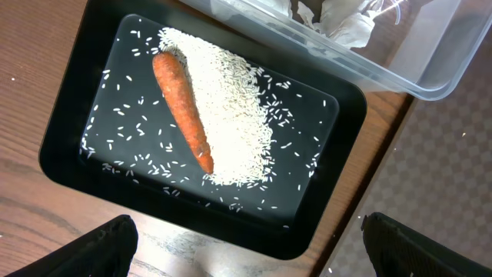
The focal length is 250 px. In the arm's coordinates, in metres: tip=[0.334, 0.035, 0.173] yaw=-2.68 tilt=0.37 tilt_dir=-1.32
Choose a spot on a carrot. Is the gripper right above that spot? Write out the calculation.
Carrot: at (167, 68)
Where the gripper would land: (233, 155)
Error right in the picture ≈ -0.062 m
Error up in the picture ≈ 0.086 m
Picture right, in the arm's axes = (cos(yaw), sin(yaw)) = (cos(-2.68), sin(-2.68)) = (-0.895, -0.445)
Picture up, in the arm's axes = (-sin(yaw), cos(yaw)) = (0.445, -0.895)
Move = error right * picture right + error up * picture up = -0.062 * (-0.895, -0.445) + 0.086 * (0.445, -0.895) = (0.094, -0.049) m
Target = tip + move = (0.334, 0.035) + (0.094, -0.049) = (0.428, -0.014) m
Distance to move = sqrt(0.094^2 + (-0.049)^2) = 0.106 m
Lined up (within 0.02 m)? 0.106 >= 0.02, so no
